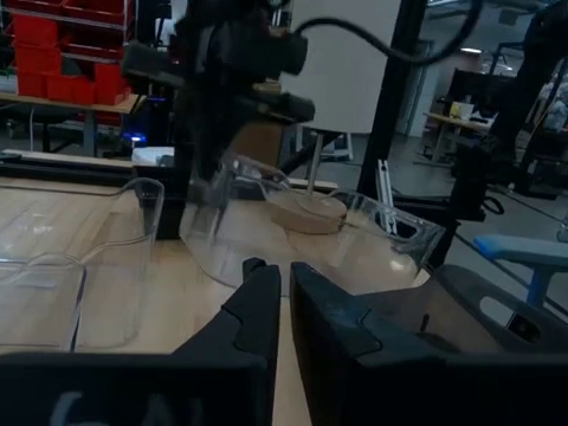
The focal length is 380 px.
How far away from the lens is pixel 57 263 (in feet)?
1.396

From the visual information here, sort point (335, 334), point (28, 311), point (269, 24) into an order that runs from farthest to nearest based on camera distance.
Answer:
point (28, 311) > point (269, 24) > point (335, 334)

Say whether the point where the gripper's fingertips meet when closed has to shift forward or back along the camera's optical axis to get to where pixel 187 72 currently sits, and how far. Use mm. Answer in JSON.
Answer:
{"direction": "forward", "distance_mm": 212}

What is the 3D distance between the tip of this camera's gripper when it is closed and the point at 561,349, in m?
0.322

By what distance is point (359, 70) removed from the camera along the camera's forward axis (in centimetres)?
58.5

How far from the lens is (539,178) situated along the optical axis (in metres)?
4.003

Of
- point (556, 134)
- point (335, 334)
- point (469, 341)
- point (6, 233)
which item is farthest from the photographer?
point (556, 134)

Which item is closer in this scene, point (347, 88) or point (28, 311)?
point (28, 311)

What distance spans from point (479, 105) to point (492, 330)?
440.9 centimetres

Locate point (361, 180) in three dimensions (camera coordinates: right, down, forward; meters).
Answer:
(0.155, -0.066, 0.790)

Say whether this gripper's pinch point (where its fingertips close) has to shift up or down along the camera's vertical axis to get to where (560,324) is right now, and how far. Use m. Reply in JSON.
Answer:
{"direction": "down", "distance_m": 0.073}

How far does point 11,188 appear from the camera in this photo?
599mm

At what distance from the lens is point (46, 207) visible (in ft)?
1.827

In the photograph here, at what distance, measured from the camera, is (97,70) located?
2.032m

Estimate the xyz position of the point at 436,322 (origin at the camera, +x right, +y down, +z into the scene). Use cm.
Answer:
(16.5, 12.0, 42.9)

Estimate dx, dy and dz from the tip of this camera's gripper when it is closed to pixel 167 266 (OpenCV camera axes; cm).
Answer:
(-14.5, 4.6, 34.9)

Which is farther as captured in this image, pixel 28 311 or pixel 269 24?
pixel 28 311

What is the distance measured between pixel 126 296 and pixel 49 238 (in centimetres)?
17.9

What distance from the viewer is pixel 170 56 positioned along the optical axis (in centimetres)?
32.2

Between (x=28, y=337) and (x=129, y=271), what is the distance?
5.29 inches

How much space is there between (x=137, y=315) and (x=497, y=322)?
1.135ft

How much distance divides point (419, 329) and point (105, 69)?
216.0cm

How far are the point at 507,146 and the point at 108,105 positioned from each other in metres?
1.987

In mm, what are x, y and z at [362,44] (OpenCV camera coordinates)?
(114, -248, 574)

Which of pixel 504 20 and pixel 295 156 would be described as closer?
pixel 295 156

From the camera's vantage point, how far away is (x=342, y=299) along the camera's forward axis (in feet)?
0.267

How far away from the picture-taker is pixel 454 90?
4470 millimetres
